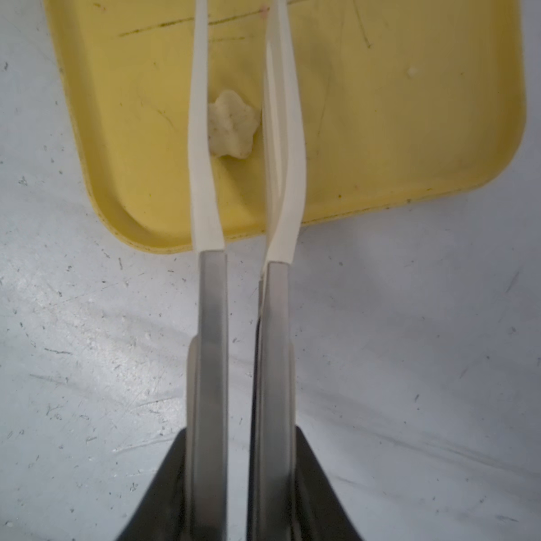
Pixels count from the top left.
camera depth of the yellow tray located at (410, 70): 15.5 cm
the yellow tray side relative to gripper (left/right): right
